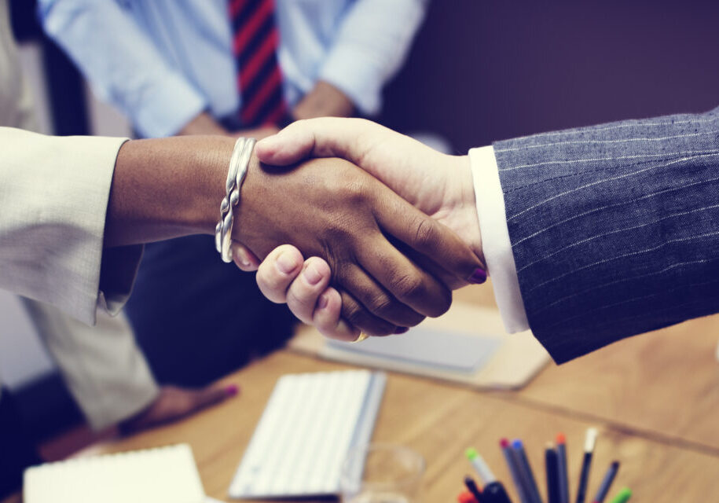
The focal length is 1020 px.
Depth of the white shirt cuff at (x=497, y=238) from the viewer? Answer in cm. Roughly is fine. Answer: 54 centimeters
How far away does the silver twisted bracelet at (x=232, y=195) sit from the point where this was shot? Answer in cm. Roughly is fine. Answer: 55 centimeters
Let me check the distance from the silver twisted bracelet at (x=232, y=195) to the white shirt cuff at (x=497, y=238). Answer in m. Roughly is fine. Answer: 0.14 meters
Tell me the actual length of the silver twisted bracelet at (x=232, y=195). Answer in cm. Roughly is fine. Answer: 7 centimeters
